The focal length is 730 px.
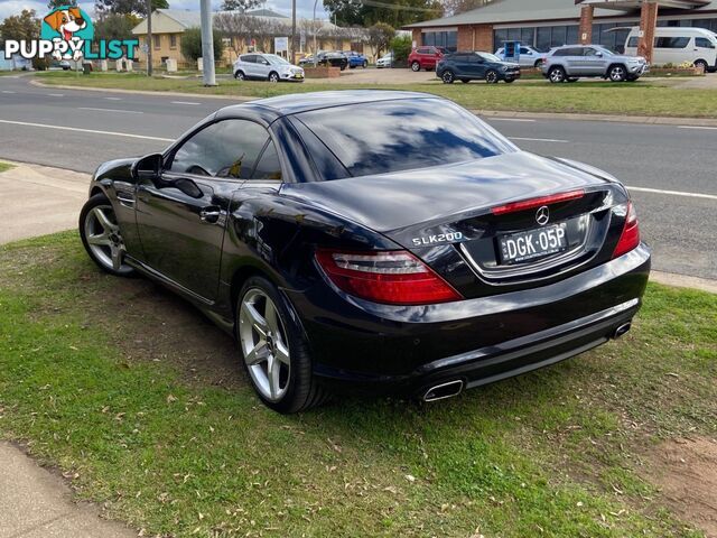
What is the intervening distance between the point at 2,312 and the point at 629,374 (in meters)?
4.02

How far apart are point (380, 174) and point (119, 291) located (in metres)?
2.66

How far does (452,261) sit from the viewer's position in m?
2.97

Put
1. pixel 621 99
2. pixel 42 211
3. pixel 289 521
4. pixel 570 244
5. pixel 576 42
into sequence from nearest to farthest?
pixel 289 521 → pixel 570 244 → pixel 42 211 → pixel 621 99 → pixel 576 42

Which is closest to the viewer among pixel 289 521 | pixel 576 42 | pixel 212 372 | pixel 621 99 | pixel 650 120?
pixel 289 521

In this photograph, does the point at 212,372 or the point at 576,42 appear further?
the point at 576,42

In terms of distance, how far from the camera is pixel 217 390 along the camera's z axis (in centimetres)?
381

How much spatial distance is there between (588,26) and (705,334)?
41.0 m

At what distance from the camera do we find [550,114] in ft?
63.3

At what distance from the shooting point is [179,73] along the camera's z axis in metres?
61.1

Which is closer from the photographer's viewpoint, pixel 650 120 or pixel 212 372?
pixel 212 372

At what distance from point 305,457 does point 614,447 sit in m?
1.37

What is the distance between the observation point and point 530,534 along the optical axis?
266 centimetres

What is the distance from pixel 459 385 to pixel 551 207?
0.88 m

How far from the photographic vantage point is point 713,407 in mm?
3523

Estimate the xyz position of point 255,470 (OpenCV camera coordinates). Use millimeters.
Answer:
(-436, 855, 3094)

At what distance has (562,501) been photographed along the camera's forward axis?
9.30ft

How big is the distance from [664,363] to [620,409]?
0.62m

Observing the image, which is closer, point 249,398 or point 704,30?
point 249,398

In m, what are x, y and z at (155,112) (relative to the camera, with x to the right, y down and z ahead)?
(-6.05, -4.65, 21.62)

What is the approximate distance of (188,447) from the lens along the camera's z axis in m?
3.27

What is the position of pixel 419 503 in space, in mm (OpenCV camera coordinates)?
(240, 921, 2854)

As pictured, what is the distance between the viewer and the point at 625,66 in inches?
1235
